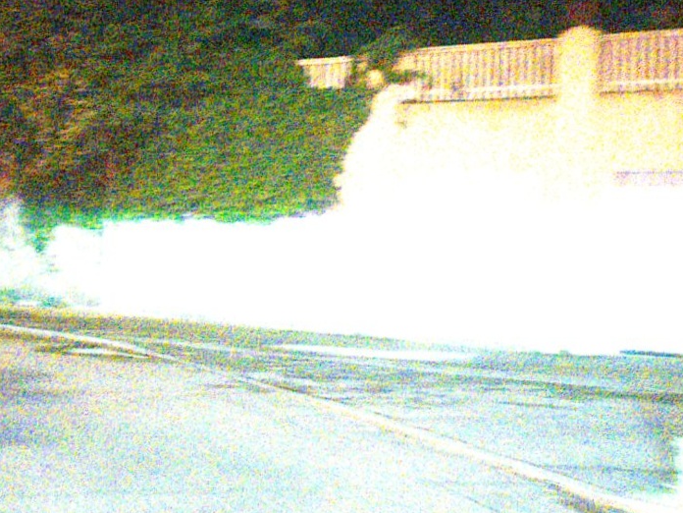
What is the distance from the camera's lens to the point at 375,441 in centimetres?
1117

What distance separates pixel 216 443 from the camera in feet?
35.3

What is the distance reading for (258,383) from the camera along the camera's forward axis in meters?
15.5

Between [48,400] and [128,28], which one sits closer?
[48,400]

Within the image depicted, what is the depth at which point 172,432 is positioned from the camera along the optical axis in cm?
1135

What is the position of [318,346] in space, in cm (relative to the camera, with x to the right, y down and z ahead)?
(-29, 110, 2046)

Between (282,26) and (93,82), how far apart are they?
2937 mm

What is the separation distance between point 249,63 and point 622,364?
7797 mm

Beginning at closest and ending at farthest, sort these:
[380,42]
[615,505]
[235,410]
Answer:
1. [615,505]
2. [235,410]
3. [380,42]

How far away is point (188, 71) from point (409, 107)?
393 cm

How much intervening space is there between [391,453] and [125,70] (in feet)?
47.0

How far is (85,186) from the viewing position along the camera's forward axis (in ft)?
82.0

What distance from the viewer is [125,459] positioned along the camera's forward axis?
9970 mm

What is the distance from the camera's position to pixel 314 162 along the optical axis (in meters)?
22.1

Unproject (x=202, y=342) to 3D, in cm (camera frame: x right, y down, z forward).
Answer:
(-179, 104, 2048)

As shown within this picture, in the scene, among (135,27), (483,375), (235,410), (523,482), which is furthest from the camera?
(135,27)

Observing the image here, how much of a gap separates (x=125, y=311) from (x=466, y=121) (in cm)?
724

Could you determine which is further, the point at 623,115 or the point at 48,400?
the point at 623,115

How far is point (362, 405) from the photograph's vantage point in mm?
13486

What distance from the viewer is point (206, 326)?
927 inches

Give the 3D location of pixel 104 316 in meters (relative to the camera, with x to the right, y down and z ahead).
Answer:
(-3.77, 0.91, 25.44)

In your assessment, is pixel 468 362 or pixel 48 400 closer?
pixel 48 400

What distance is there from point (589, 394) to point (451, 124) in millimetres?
6564
